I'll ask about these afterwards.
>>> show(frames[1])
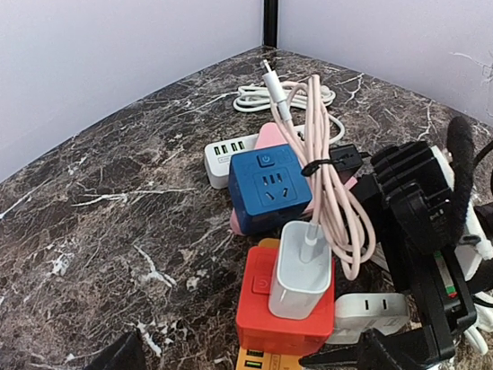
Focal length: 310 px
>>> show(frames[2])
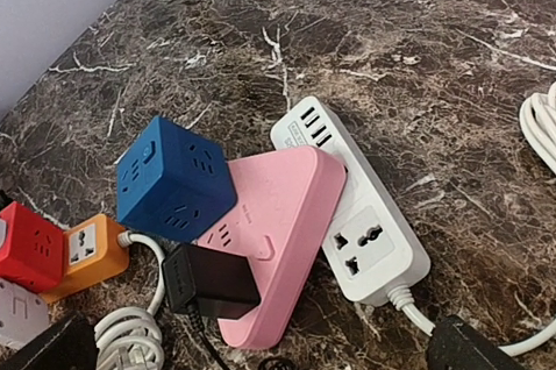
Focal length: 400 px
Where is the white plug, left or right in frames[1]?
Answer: right
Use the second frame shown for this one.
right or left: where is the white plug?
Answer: left
